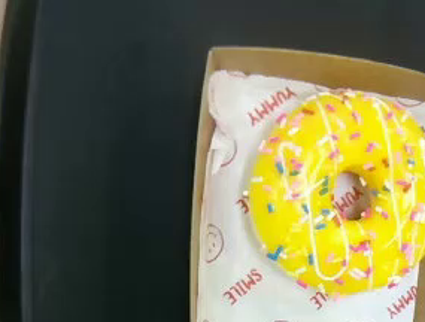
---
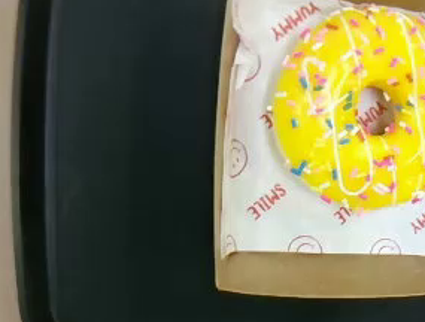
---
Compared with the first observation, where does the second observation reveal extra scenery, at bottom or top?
bottom

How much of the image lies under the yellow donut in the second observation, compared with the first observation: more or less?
more

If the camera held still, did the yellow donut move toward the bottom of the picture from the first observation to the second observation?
no

